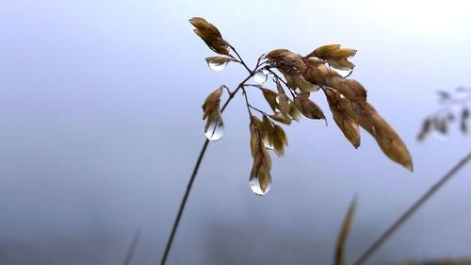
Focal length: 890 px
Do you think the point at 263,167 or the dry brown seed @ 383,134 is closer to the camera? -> The dry brown seed @ 383,134
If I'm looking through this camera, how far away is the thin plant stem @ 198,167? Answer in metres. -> 0.134 metres
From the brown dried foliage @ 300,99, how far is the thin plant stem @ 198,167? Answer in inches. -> 0.7 inches
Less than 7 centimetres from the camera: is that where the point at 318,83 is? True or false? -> False
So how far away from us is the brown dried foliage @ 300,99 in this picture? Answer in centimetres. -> 13.4 centimetres
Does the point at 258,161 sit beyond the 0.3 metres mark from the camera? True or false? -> False
